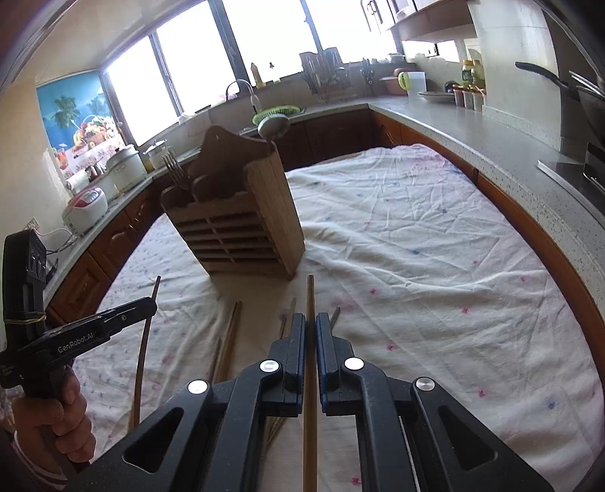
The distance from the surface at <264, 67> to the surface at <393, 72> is 91 cm.
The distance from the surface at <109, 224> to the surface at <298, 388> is 130 cm.
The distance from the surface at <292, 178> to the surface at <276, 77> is 145 cm.
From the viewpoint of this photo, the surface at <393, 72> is 112 cm away.
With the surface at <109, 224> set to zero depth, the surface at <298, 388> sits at -79 cm.
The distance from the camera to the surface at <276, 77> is 130 cm.
